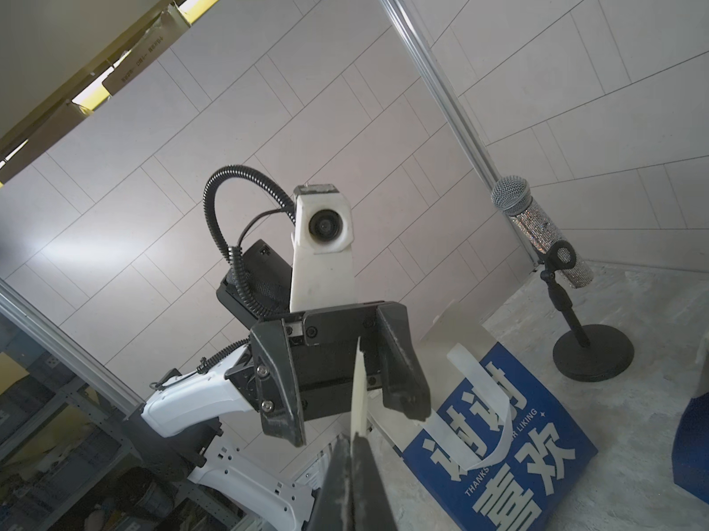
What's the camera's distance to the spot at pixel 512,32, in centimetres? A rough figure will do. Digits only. 54
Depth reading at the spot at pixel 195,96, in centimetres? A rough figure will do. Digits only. 69
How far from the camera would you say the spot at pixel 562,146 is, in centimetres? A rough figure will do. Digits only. 59
